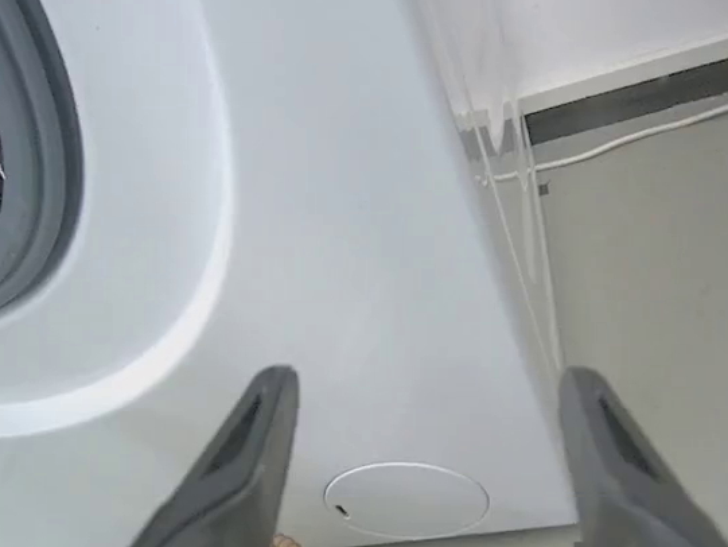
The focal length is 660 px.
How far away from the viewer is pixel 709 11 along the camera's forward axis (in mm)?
717

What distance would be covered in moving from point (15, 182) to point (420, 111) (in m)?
0.187

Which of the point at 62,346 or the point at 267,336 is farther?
the point at 62,346

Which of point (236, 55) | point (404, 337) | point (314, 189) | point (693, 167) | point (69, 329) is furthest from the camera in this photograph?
point (693, 167)

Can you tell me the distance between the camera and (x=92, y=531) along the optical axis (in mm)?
509

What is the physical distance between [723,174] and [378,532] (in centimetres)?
51.7

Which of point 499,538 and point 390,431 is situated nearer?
point 390,431

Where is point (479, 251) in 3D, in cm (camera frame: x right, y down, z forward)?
(4.9, -1.0, 28.2)

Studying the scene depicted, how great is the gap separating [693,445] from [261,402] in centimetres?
48.7

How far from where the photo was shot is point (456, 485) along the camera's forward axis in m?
0.416

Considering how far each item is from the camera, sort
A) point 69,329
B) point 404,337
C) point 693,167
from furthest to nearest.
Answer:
point 693,167
point 69,329
point 404,337

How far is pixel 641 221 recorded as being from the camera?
26.86 inches

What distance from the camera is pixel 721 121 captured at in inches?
29.18

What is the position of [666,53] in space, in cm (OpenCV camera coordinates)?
(34.2, -25.0, 75.2)

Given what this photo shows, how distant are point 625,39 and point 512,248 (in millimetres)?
538

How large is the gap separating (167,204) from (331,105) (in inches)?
4.12

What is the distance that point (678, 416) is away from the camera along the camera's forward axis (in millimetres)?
508

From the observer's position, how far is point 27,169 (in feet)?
0.984

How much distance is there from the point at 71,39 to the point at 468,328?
202 mm

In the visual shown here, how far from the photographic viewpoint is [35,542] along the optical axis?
0.539 meters

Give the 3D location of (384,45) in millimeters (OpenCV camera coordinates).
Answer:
(6, -76, 228)

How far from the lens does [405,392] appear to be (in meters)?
0.352

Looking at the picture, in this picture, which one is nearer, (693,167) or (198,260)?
(198,260)
